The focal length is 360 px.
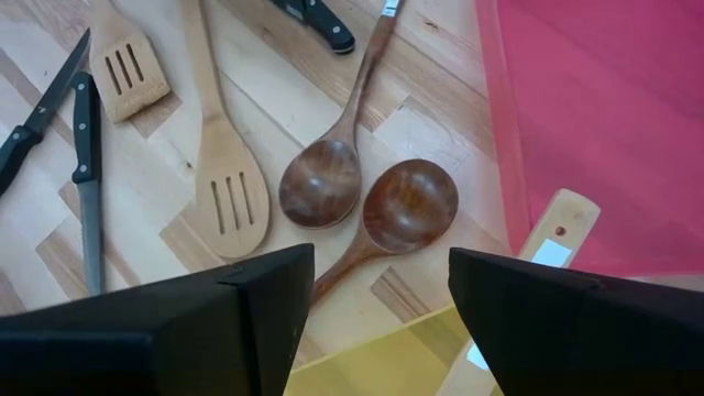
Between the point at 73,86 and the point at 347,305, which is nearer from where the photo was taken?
the point at 347,305

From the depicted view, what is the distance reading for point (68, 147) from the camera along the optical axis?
0.320m

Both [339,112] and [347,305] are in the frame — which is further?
[339,112]

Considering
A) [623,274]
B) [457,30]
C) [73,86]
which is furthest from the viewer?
[73,86]

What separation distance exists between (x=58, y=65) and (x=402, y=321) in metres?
0.394

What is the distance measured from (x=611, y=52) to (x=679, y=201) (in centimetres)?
11.9

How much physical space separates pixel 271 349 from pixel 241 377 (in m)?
0.014

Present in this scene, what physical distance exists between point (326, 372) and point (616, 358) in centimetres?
22.3

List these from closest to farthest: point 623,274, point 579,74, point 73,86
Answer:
point 623,274, point 579,74, point 73,86

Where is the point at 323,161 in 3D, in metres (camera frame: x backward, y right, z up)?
(-0.256, -0.020, 0.028)

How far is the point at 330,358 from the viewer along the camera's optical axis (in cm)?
25.0

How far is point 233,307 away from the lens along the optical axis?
5.7 cm

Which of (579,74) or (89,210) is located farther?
(89,210)

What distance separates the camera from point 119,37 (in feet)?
1.087

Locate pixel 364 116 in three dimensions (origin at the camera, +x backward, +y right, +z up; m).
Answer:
(-0.284, 0.010, 0.066)

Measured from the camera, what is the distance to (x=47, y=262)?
0.299m

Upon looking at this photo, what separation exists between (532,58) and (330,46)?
160 mm

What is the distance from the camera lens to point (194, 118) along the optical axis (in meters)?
0.307

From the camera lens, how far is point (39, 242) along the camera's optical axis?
0.304 meters

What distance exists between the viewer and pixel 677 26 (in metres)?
0.263

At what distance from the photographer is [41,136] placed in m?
0.325

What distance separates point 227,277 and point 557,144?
26.4 centimetres

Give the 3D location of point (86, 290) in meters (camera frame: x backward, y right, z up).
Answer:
(-0.287, -0.215, -0.074)
